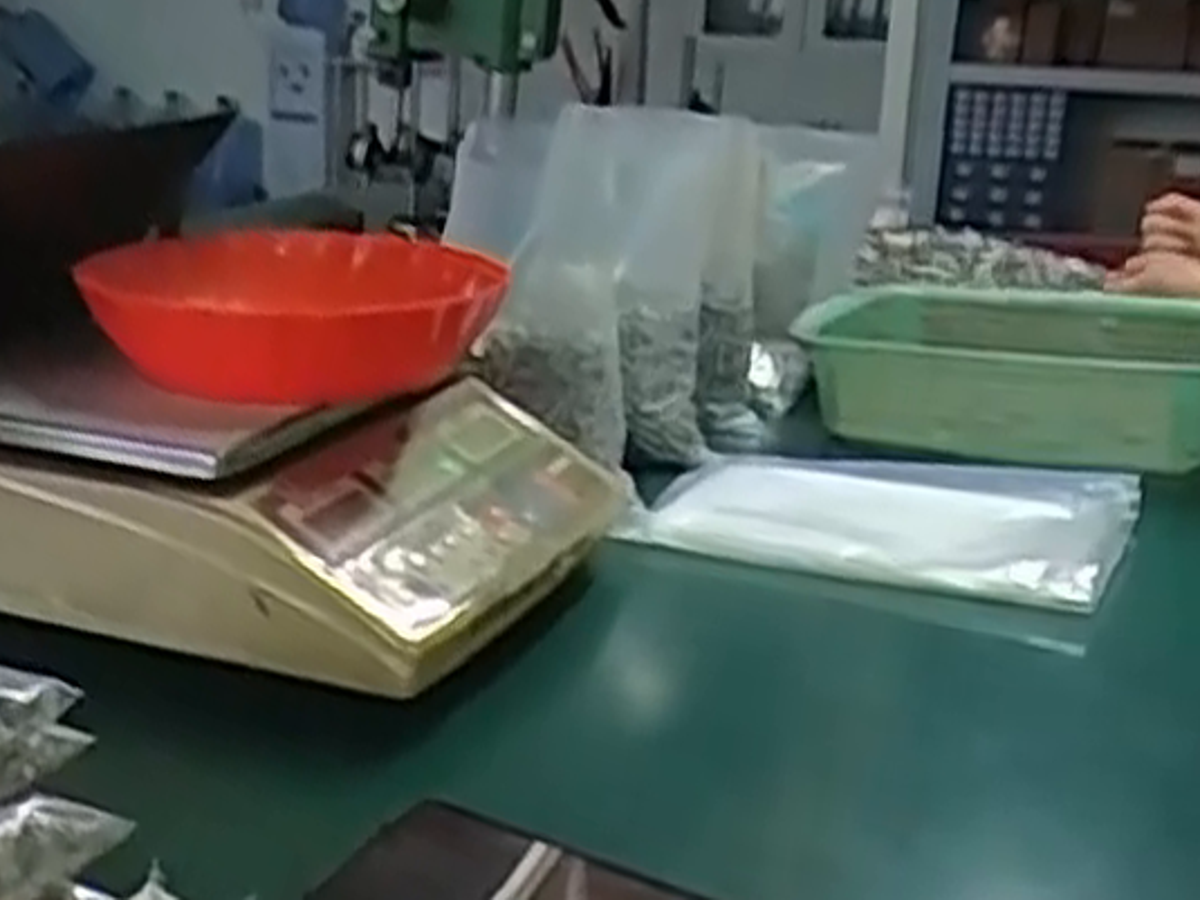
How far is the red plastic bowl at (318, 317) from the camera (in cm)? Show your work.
Edges: (74, 284), (509, 284)
Physical span ≈ 21.9 cm
Span in pixels = 509 − 74 = 435 px
Focal length ≈ 1610 px
Distance = focal length × physical span / span in pixels = 1610 × 21.9 / 435 = 81.1 cm
